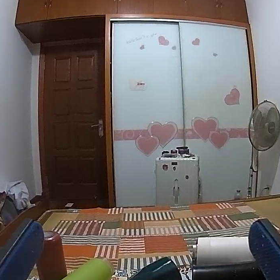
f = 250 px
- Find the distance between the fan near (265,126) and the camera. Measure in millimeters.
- About 1869 mm.
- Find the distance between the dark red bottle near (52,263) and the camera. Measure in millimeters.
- About 395 mm.
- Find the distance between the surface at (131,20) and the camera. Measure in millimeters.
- About 2318 mm.
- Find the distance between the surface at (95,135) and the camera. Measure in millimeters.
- About 2920 mm.
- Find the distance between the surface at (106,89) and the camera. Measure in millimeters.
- About 2287 mm.
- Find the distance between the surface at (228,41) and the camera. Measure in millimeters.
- About 2356 mm.
